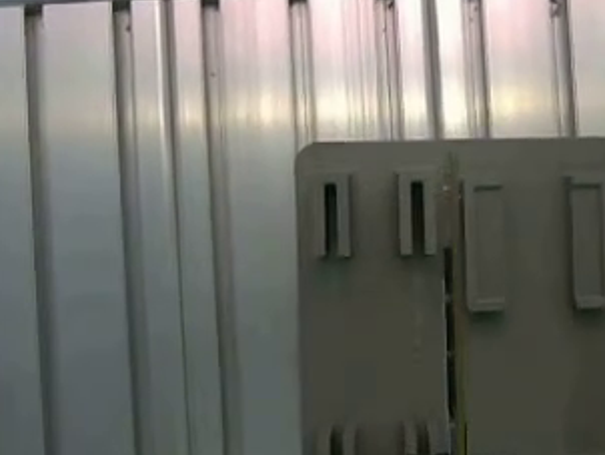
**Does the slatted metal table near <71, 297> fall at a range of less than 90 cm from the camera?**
yes

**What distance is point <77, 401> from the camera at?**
~37.2 cm

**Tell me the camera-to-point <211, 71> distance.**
~36.8 cm

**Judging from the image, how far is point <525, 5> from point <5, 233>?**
~25.7 cm

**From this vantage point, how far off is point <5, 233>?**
~37.4 cm

